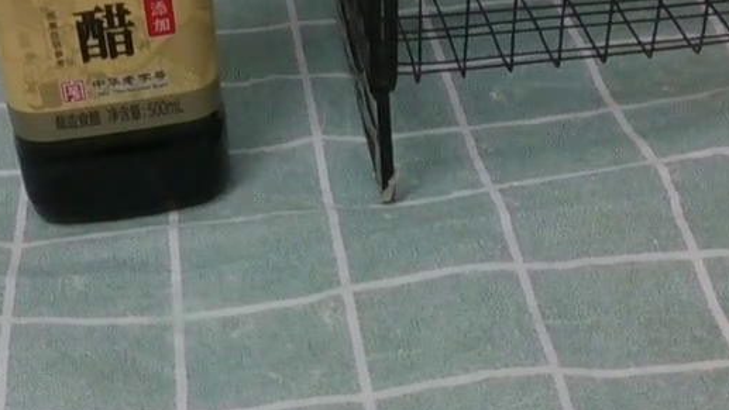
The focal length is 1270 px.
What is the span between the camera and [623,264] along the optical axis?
0.370 m

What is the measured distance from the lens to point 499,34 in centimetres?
47.0

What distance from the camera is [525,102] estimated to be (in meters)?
0.437

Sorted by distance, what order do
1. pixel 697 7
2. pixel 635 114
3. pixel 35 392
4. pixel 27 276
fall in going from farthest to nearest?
pixel 697 7 > pixel 635 114 > pixel 27 276 > pixel 35 392

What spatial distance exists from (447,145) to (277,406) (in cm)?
12.7

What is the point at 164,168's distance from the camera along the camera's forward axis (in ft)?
1.254

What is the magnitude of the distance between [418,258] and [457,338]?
35mm

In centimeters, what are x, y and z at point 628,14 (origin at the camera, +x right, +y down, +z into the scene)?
(9.3, -6.7, 48.1)

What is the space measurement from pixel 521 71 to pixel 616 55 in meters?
0.035

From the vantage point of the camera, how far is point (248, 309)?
0.354 metres

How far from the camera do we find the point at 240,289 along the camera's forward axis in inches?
14.19

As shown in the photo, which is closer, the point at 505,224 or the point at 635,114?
the point at 505,224

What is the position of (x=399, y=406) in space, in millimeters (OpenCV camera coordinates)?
(9, 51, 324)

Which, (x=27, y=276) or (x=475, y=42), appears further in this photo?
(x=475, y=42)

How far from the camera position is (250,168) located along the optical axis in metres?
0.409

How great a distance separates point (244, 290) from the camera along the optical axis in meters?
0.361

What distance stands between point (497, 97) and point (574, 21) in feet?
0.186

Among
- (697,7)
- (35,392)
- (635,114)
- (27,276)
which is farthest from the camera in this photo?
(697,7)

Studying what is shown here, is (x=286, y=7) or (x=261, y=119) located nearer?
(x=261, y=119)

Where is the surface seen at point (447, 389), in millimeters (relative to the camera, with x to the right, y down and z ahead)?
(22, 48, 329)

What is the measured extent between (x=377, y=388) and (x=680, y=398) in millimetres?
76

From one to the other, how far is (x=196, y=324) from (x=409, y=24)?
0.562 ft

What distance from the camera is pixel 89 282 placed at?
0.364 m
